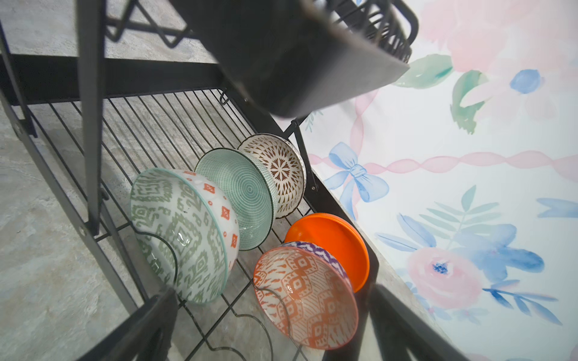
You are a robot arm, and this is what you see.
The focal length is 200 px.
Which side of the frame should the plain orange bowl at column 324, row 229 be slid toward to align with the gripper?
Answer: left
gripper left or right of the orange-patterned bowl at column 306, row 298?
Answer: left
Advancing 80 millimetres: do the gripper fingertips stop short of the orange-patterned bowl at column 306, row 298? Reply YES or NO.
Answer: YES.
